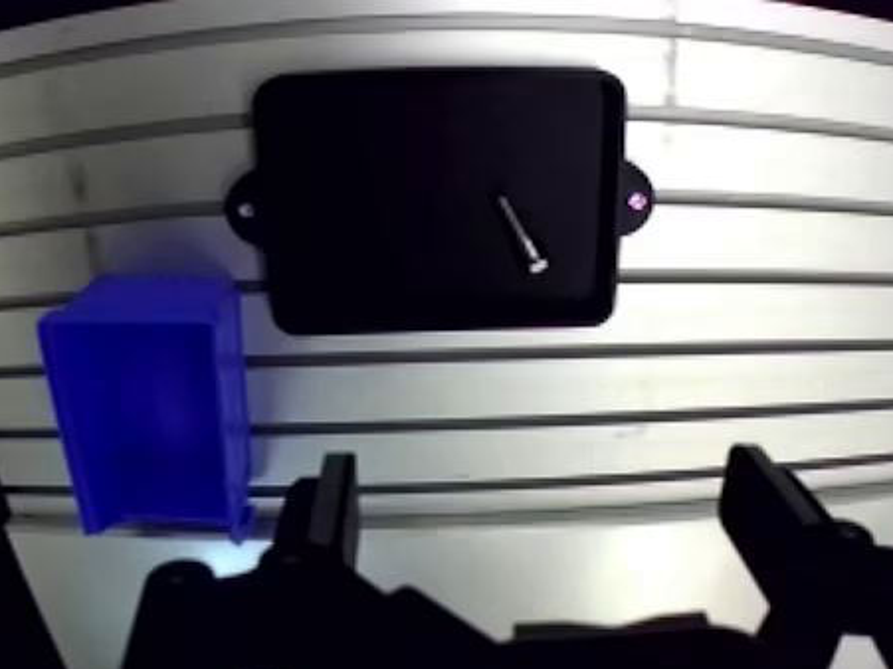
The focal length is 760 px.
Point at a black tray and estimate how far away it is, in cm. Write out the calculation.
Position in the image: (365, 196)
Edges: (224, 206), (651, 191)
Size in pixels = √((651 − 224)² + (206 − 191)²) = 427 px
Actual size ≈ 24.3 cm
Depth = focal length × actual size ÷ size in pixels = 760 × 24.3 ÷ 427 = 43.3 cm
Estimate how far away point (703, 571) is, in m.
0.545
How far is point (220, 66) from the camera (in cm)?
38.3
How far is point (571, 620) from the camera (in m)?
0.569
